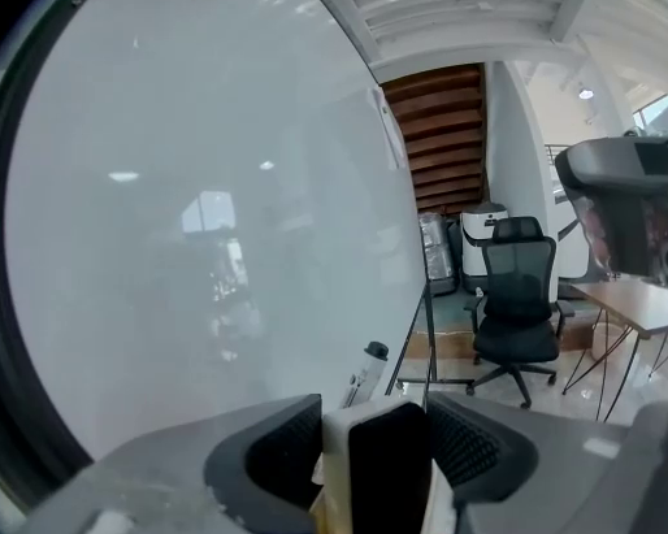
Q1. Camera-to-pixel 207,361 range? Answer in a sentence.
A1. Its depth is about 3.5 inches.

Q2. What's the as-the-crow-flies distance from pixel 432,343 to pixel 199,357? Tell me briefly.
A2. Just about 50.8 inches.

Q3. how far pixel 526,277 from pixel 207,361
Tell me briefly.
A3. About 63.5 inches, straight-line.

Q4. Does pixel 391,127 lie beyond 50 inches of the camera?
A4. No

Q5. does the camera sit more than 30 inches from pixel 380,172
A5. No

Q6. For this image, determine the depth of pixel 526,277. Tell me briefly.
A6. Depth: 37.6 inches.

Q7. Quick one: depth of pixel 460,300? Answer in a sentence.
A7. It's roughly 77.6 inches from the lens.

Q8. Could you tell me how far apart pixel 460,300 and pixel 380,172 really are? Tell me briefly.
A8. ~84.4 inches

